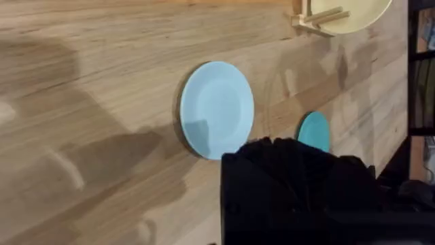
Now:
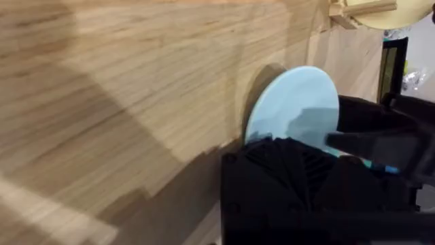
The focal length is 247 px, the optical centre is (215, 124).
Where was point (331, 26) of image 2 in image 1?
[298, 35]
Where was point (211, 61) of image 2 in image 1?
[146, 56]
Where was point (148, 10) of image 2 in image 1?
[94, 25]
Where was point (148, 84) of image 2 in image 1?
[94, 66]
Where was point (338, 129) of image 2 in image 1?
hidden
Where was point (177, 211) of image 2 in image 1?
[119, 150]
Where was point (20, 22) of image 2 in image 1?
[20, 31]
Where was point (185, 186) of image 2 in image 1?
[126, 135]
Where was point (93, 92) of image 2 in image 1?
[57, 67]
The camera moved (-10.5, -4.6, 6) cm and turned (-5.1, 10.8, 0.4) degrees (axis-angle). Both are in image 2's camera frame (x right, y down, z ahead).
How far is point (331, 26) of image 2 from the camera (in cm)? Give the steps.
Match in image 1: (298, 35)
Lens distortion: small
With the camera's turn undone = (298, 35) rotated by (5.1, -10.8, -0.4) degrees = (250, 13)
Disparity in x = 250 − 331 = -81 px
Pixels from centre = 250 − 215 = 35 px
Depth = (focal length × move right − pixels from centre × move ahead) / disparity = (247 × (-10.5) − 35 × 6) / (-81) = (-2593.5 − 210) / (-81) = -2803.5 / (-81) = 34.6 cm
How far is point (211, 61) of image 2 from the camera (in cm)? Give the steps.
Match in image 1: (146, 56)
Lens distortion: small
With the camera's turn undone = (146, 56) rotated by (5.1, -10.8, -0.4) degrees = (89, 26)
Disparity in x = 89 − 211 = -122 px
Pixels from centre = 89 − 215 = -126 px
Depth = (focal length × move right − pixels from centre × move ahead) / disparity = (247 × (-10.5) − (-126) × 6) / (-122) = (-2593.5 − (-756)) / (-122) = -1837.5 / (-122) = 15.1 cm
